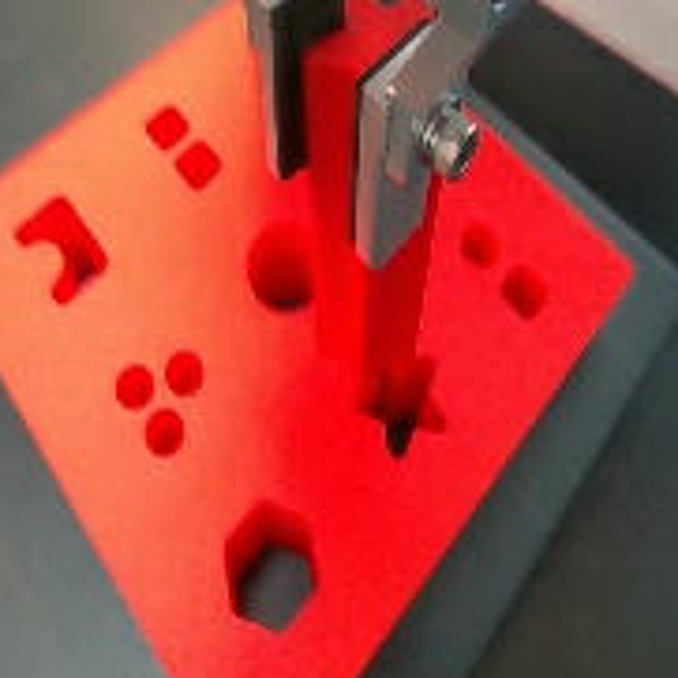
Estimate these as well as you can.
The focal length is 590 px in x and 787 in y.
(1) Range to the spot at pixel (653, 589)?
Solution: Approximately 22.5 centimeters.
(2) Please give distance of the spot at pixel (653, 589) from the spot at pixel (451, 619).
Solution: Approximately 8.0 centimeters.
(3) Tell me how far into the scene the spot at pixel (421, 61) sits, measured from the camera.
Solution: Approximately 11.1 centimeters.
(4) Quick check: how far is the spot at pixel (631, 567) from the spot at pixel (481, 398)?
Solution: Approximately 7.5 centimeters.
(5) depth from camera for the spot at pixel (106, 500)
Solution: Approximately 21.7 centimeters.
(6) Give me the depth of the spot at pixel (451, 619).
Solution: Approximately 26.0 centimeters.
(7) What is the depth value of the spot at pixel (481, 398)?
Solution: Approximately 24.2 centimeters.
